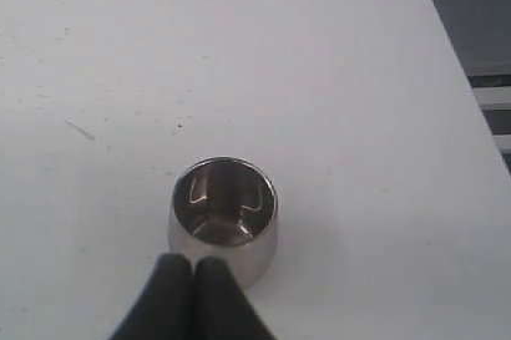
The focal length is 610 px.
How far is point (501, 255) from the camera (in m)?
0.439
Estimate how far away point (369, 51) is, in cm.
57.4
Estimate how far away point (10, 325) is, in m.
0.414
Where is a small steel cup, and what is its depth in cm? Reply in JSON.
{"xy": [223, 214], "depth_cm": 44.1}
